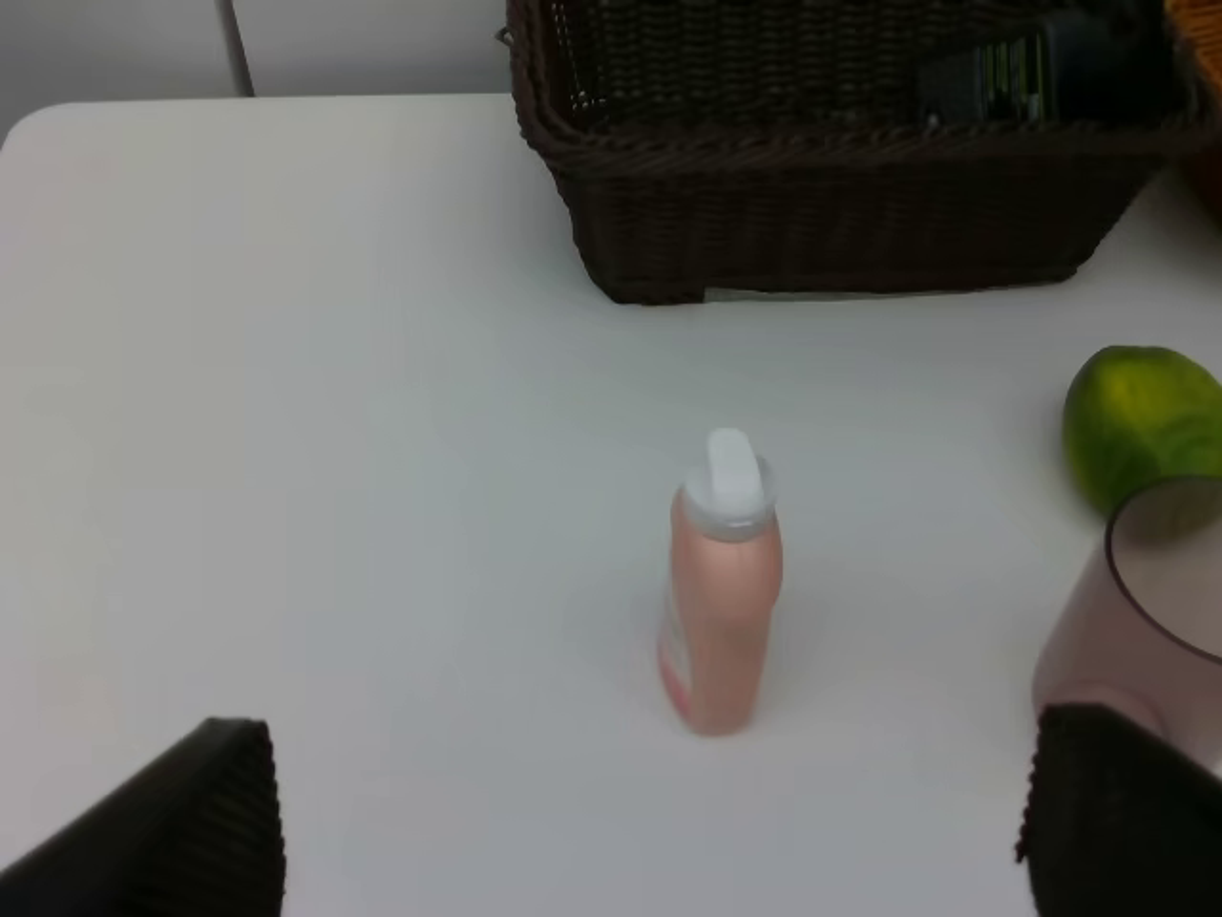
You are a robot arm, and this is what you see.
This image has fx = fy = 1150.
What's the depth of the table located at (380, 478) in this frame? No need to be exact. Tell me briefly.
Maybe 470 mm.
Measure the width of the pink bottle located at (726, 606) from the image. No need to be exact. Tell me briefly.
Around 35 mm across.
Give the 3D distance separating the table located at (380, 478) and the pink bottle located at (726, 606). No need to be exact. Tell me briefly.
Estimated: 185 mm.
